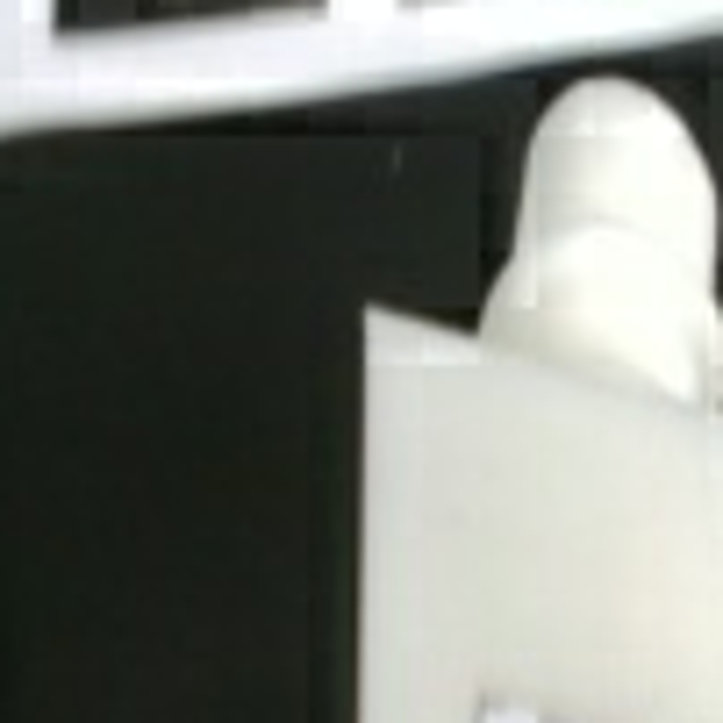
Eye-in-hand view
(1) Guess how far the spot at (125, 669) is from the lens. Measure in cm.
Solution: 17.5
(2) Tell me: the spot at (60, 25) or the spot at (132, 590), which is nearer the camera?
Solution: spot at (132, 590)
(3) what depth is the spot at (476, 110) at
Measure in cm.
Solution: 20.6
(4) Let me know whether the spot at (476, 39) is farther from the camera than 30 cm.
Solution: no
(5) What's the camera depth reading for the spot at (490, 75) in cm?
Solution: 20.9
(6) What depth does the camera see the spot at (60, 461) at in cm?
Solution: 18.9
